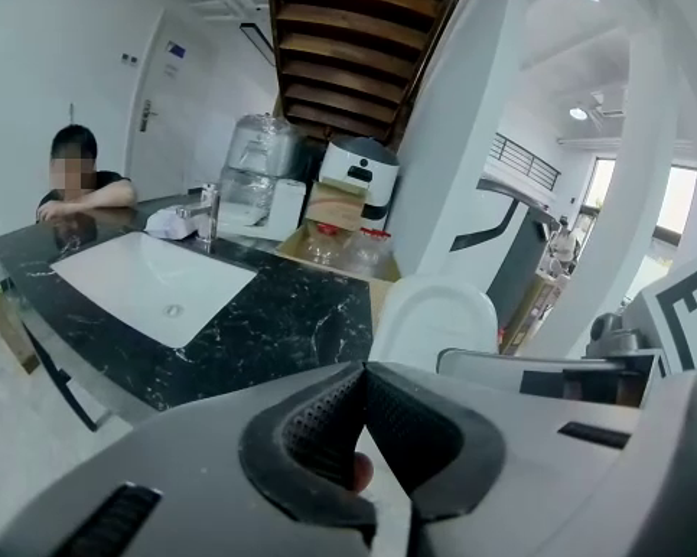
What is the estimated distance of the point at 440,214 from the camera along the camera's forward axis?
75.8 cm

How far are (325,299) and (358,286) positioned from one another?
0.460 feet

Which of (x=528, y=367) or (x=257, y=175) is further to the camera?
(x=257, y=175)

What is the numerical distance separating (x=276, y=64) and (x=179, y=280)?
7.231 ft

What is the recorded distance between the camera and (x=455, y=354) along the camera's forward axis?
5.26 inches

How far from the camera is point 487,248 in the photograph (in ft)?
3.415

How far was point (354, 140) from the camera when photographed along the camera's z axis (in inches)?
49.97

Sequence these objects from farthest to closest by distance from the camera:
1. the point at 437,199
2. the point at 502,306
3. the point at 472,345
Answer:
the point at 502,306 > the point at 437,199 > the point at 472,345

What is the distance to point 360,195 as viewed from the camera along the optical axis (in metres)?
1.198

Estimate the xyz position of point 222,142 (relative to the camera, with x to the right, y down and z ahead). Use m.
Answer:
(-1.978, -2.058, 2.765)

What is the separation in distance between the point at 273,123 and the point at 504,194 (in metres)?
1.550

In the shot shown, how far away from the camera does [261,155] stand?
4.490 ft

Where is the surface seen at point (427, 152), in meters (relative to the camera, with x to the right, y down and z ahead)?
(0.459, -0.732, 1.097)

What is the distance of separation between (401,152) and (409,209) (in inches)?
47.09

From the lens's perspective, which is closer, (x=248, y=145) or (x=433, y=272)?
(x=433, y=272)

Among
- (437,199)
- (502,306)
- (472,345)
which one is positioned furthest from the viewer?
(502,306)

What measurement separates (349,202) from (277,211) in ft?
1.358

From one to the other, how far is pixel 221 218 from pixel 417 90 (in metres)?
2.497

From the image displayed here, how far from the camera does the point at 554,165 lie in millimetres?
5078

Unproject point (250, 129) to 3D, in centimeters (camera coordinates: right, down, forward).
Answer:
(-70.5, -102.9, 126.6)

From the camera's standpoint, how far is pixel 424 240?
0.856m

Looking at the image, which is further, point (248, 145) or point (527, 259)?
point (248, 145)

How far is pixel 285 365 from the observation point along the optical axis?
31.9cm
